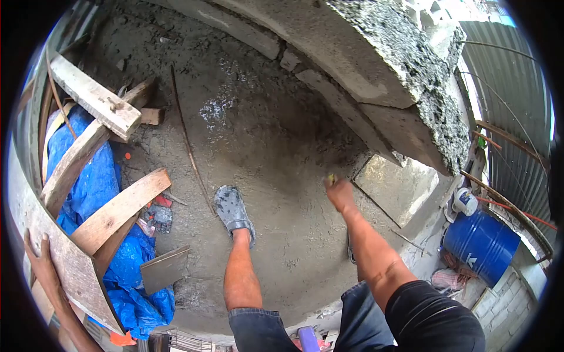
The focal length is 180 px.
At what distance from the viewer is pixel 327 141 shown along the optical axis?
629 mm

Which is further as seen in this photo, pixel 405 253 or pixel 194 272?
pixel 405 253

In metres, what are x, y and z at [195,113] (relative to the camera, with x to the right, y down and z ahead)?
(-0.306, -0.231, 0.525)

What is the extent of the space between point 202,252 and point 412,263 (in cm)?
179.9

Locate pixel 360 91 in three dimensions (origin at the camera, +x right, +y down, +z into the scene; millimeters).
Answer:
(131, -159, 272)

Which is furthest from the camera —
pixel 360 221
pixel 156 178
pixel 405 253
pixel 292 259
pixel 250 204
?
pixel 405 253

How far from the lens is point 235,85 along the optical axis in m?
0.514

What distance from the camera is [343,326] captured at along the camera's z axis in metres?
0.435

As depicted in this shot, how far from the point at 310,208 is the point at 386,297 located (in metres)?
0.558

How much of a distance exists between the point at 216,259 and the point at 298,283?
0.568 meters

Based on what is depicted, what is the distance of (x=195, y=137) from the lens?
0.561 metres

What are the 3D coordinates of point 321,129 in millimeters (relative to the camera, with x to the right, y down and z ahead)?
(125, -181, 605)

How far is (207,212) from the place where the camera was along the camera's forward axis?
69.3 centimetres

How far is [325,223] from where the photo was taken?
84.5 cm

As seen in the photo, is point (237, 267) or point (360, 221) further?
point (237, 267)

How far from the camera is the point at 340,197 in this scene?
481 mm

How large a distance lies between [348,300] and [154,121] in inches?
35.88

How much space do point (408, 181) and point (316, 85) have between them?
2.479 feet

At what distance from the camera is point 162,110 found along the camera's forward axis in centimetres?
49.1

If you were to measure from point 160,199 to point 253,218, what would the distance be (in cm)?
41.1

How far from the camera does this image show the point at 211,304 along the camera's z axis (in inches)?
42.11

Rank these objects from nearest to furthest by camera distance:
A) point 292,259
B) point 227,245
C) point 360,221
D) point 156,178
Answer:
point 360,221 → point 156,178 → point 227,245 → point 292,259

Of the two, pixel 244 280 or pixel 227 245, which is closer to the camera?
pixel 244 280
